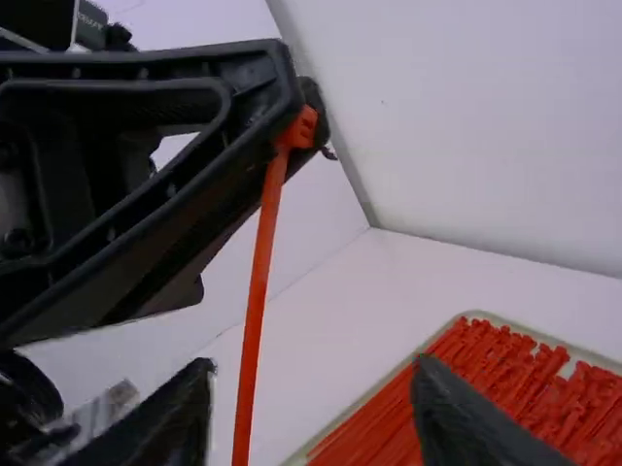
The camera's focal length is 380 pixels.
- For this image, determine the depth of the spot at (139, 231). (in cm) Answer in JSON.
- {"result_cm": 7.1}
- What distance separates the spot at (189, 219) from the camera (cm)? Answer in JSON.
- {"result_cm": 7.6}
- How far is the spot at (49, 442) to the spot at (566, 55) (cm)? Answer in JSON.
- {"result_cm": 90.5}
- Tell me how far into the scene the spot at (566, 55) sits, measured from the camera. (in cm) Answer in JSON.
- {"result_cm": 39.9}
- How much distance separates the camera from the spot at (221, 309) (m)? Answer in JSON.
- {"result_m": 0.782}
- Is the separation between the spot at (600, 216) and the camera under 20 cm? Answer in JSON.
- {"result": false}
